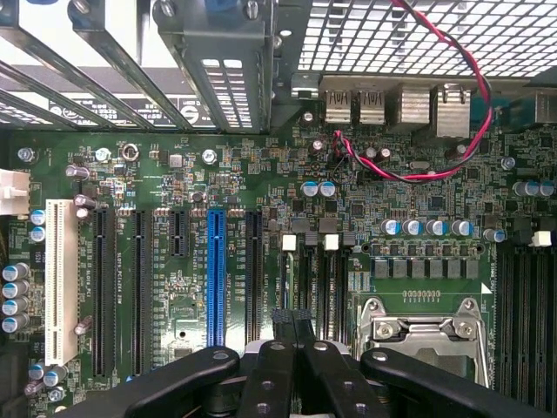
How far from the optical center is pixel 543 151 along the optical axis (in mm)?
200

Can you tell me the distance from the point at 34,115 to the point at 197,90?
95 millimetres

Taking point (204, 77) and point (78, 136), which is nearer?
point (204, 77)

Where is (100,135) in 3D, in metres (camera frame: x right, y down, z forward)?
(-0.099, -0.043, 0.189)

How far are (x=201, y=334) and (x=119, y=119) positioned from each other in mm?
122

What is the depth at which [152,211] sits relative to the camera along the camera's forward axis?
0.19 meters

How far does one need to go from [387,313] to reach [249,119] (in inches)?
5.17

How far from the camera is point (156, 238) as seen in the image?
191 mm

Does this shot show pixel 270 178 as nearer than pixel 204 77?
No

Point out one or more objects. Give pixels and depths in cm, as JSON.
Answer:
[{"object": "processor socket", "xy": [426, 326], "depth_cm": 19.2}]

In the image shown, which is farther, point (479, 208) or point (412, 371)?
point (479, 208)

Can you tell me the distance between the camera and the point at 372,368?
3.77 inches

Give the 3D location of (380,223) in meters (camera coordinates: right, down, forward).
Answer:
(0.059, 0.006, 0.195)

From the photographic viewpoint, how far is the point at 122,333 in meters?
0.19

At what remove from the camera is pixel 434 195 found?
19.7cm

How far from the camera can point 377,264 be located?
189mm

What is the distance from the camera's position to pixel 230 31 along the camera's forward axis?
83mm

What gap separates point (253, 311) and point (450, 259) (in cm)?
11.4
